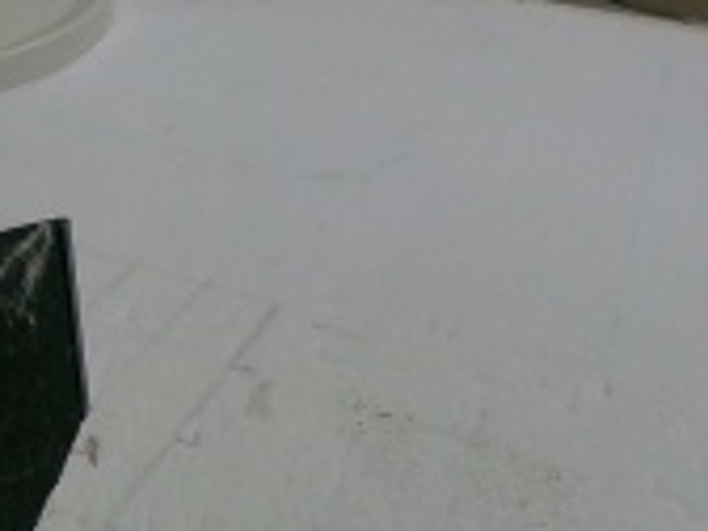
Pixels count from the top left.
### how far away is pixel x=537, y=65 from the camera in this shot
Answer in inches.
14.0 inches

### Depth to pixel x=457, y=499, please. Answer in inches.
6.7 inches

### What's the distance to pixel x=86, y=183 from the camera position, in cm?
25.9 centimeters

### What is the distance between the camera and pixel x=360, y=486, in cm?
17.2 centimeters

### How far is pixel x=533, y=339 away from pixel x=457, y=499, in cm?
5.4 centimeters

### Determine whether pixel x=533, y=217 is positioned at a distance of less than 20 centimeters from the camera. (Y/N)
N

